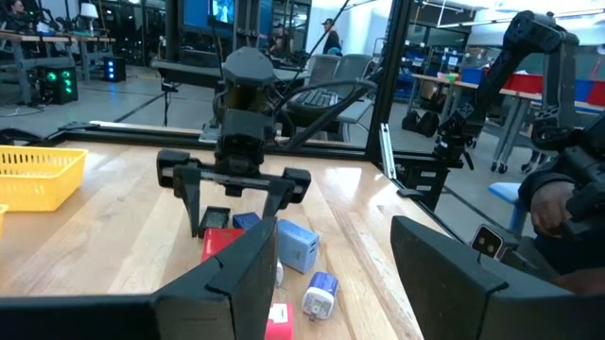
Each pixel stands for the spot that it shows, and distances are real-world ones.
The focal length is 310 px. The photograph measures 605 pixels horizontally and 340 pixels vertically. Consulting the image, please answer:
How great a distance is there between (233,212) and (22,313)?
447mm

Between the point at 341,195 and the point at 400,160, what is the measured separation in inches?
12.13

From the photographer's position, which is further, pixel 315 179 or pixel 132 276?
pixel 315 179

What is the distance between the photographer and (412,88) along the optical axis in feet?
13.910

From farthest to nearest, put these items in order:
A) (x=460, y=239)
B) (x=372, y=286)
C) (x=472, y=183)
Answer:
(x=472, y=183) → (x=460, y=239) → (x=372, y=286)

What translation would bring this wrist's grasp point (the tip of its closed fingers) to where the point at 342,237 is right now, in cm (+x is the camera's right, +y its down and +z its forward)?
(4.5, 7.4, 33.9)

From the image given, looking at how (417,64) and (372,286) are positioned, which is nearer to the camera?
(372,286)

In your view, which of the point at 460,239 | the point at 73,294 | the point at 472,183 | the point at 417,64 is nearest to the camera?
the point at 73,294

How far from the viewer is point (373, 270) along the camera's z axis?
1.260 ft

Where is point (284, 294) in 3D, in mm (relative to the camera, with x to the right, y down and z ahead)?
(-23, 130, 329)

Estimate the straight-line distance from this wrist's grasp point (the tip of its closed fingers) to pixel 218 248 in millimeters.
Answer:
219

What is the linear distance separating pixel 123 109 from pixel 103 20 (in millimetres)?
1272

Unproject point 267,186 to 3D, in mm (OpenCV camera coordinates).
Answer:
(-46, 16, 376)

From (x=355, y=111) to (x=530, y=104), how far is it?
3.391 m

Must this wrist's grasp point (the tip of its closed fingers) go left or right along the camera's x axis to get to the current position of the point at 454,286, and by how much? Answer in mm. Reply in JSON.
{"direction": "right", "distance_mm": 23}

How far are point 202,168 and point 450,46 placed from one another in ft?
15.394

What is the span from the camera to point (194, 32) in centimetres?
107.3

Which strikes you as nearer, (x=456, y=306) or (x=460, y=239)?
(x=456, y=306)

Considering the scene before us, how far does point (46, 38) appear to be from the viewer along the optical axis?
336.8cm

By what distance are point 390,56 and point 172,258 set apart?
62.0cm

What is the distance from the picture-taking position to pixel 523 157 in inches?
150.52

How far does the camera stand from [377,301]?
1.099ft

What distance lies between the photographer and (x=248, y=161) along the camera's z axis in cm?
36.9

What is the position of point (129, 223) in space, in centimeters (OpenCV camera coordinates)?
(-23.5, 6.7, 40.9)

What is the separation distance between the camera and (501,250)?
1.321ft

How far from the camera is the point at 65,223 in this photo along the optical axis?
390 millimetres

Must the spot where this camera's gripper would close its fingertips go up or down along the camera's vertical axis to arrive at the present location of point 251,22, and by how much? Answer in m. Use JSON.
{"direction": "up", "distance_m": 0.253}
